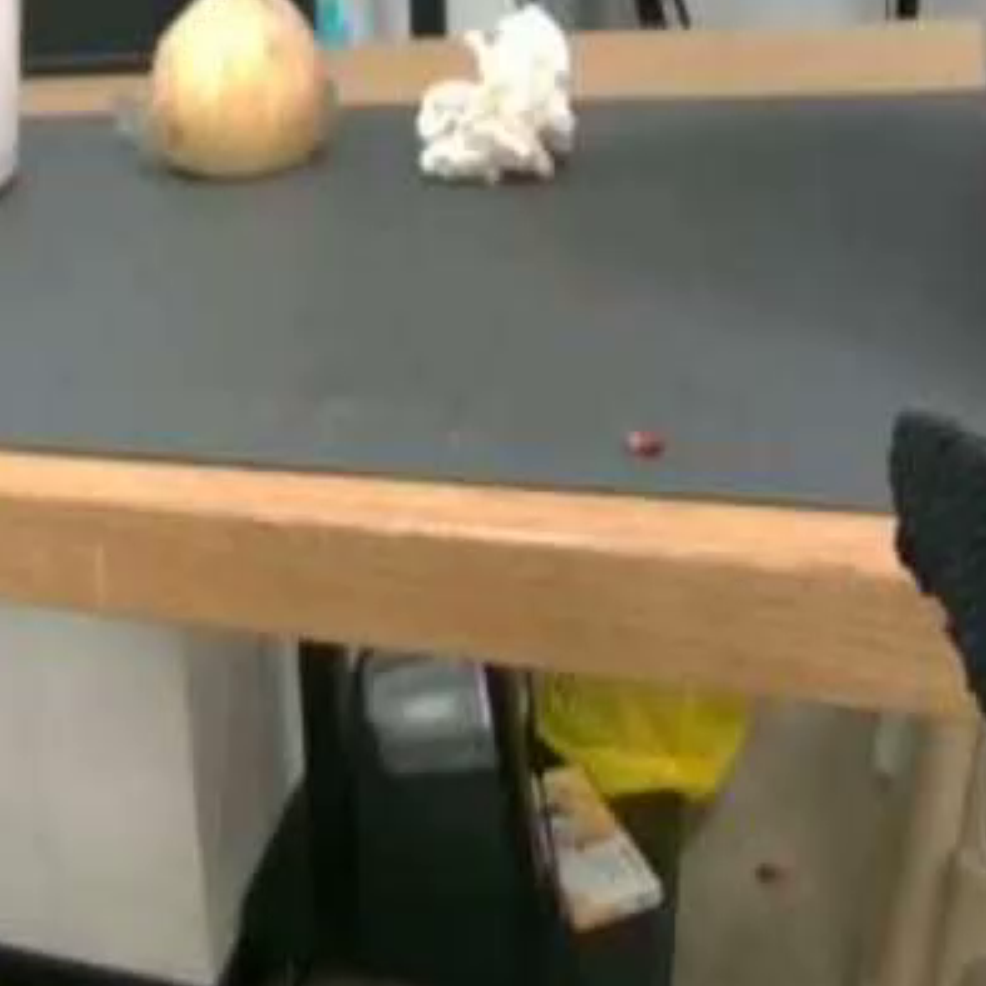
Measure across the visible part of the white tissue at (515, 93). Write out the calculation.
Physical size ≈ 6.0 cm
Opposite edges: (423, 99), (568, 90)
Size in the image = √((568 − 423)² + (99 − 90)²) = 145 px
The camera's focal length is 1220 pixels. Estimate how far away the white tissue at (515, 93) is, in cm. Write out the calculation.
Distance = focal length × physical size ÷ size in the image = 1220 × 6.0 ÷ 145 = 50.5 cm
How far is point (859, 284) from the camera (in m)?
0.355
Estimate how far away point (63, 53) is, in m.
0.877
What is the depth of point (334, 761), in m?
1.346
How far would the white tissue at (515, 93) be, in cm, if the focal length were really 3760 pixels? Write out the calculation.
Distance = focal length × physical size ÷ size in the image = 3760 × 6.0 ÷ 145 = 155.6 cm
